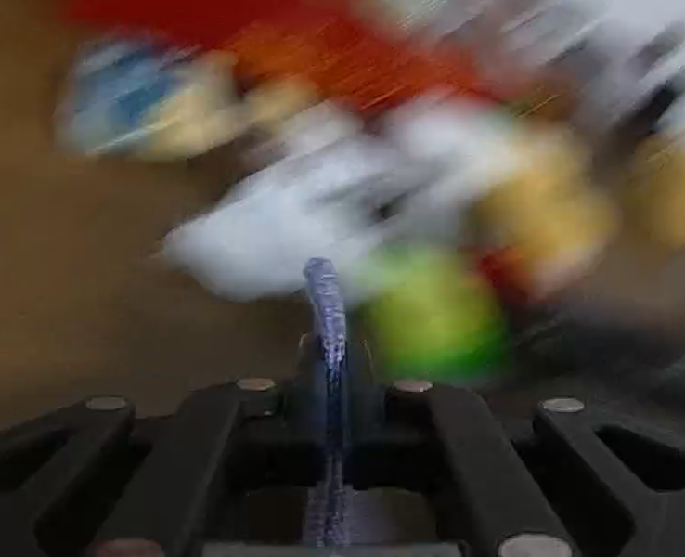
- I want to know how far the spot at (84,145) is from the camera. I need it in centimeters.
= 26.8
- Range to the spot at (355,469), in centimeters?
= 10.1
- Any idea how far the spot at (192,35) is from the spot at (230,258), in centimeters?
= 13.5
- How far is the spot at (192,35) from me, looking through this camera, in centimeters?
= 32.8
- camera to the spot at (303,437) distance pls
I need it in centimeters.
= 10.0
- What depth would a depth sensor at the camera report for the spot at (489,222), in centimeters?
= 39.3
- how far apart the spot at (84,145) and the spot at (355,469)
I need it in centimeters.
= 21.5
